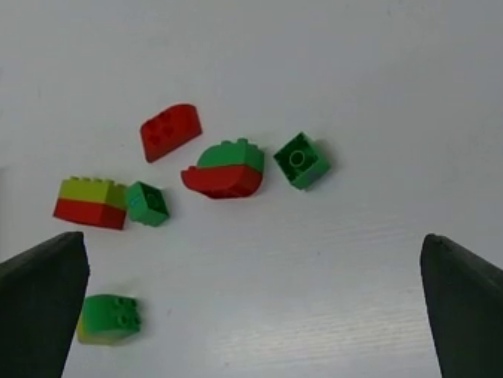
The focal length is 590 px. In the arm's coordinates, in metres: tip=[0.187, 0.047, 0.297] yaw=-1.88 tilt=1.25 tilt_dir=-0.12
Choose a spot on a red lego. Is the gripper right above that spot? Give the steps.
Red lego: pixel (166, 132)
Going straight down, the gripper lands at: (479, 327)
Error right in the picture ≈ -0.252 m
Error up in the picture ≈ 0.179 m
Picture right, in the arm's axes = (cos(yaw), sin(yaw)) = (cos(-1.88), sin(-1.88)) = (-0.304, -0.953)
Picture up, in the arm's axes = (-sin(yaw), cos(yaw)) = (0.953, -0.304)
Move = error right × picture right + error up × picture up = -0.252 × (-0.304, -0.953) + 0.179 × (0.953, -0.304) = (0.247, 0.186) m
Target = tip + move = (0.187, 0.047) + (0.247, 0.186) = (0.434, 0.233) m
Distance to move = √(0.247² + 0.186²) = 0.309 m
Lined up (within 0.02 m)? 0.309 ≥ 0.02, so no
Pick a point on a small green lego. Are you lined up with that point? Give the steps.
Small green lego: pixel (302, 163)
Going straight down, the gripper lands at: (479, 327)
Error right in the picture ≈ -0.116 m
Error up in the picture ≈ 0.126 m
Picture right, in the arm's axes = (cos(yaw), sin(yaw)) = (cos(-1.88), sin(-1.88)) = (-0.304, -0.953)
Picture up, in the arm's axes = (-sin(yaw), cos(yaw)) = (0.953, -0.304)
Move = error right × picture right + error up × picture up = -0.116 × (-0.304, -0.953) + 0.126 × (0.953, -0.304) = (0.155, 0.072) m
Target = tip + move = (0.187, 0.047) + (0.155, 0.072) = (0.342, 0.119) m
Distance to move = √(0.155² + 0.072²) = 0.171 m
Lined up (within 0.02 m)? 0.171 ≥ 0.02, so no
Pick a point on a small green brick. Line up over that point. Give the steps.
Small green brick: pixel (109, 320)
Going straight down, the gripper lands at: (479, 327)
Error right in the picture ≈ -0.291 m
Error up in the picture ≈ 0.011 m
Picture right, in the arm's axes = (cos(yaw), sin(yaw)) = (cos(-1.88), sin(-1.88)) = (-0.304, -0.953)
Picture up, in the arm's axes = (-sin(yaw), cos(yaw)) = (0.953, -0.304)
Move = error right × picture right + error up × picture up = -0.291 × (-0.304, -0.953) + 0.011 × (0.953, -0.304) = (0.099, 0.274) m
Target = tip + move = (0.187, 0.047) + (0.099, 0.274) = (0.286, 0.321) m
Distance to move = √(0.099² + 0.274²) = 0.291 m
Already lined up (within 0.02 m)? 0.291 ≥ 0.02, so no
